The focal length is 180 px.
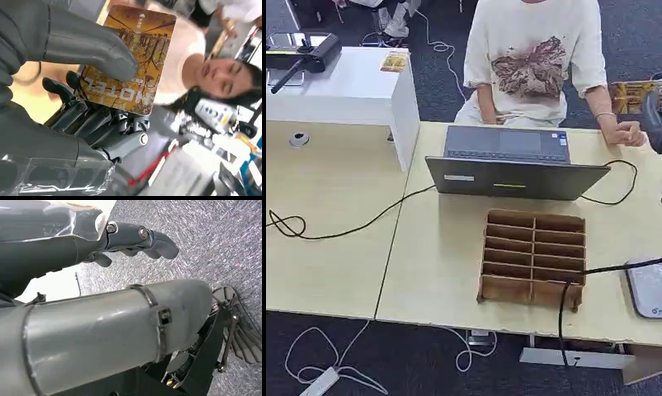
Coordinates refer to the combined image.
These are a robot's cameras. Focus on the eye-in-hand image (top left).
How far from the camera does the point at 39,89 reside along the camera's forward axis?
0.516m

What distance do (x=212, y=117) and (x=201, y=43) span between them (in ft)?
4.082

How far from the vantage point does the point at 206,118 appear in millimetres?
1787

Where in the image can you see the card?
(147, 55)

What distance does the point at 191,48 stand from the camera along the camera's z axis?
2.328 feet

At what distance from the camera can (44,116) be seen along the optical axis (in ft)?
1.889

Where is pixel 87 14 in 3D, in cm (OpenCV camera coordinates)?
(-12.5, -23.6, 50.3)

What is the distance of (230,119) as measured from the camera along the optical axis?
5.612ft

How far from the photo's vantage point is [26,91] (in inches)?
19.24

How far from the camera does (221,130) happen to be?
1738 millimetres

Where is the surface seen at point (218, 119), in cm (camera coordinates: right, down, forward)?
(87.3, 21.8, 173.9)

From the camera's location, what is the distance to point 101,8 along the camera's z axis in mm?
532
